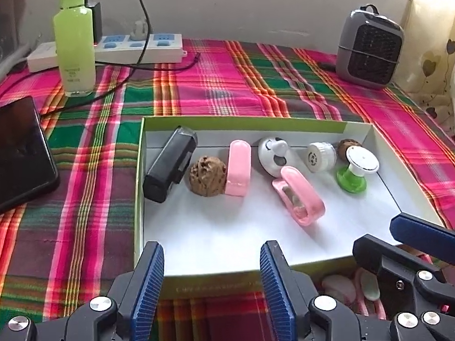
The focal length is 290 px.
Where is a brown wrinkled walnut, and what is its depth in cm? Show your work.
Location: (207, 176)
Endpoints: (206, 196), (209, 156)
Apparent size = sqrt((209 - 206)^2 + (196 - 156)^2) = 40 px
Actual size: about 3.0 cm
Distance = focal length * actual size / apparent size = 290 * 3.0 / 40 = 21.8 cm
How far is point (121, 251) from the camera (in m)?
0.18
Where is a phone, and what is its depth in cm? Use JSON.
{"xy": [17, 163], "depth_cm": 21.7}
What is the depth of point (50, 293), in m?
0.15
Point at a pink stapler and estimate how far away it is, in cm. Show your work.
Location: (304, 205)
Endpoints: (281, 171), (315, 220)
Apparent size = sqrt((315 - 281)^2 + (220 - 171)^2) = 60 px
Actual size: about 4.5 cm
Distance = focal length * actual size / apparent size = 290 * 4.5 / 60 = 21.8 cm
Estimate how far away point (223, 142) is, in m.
0.26
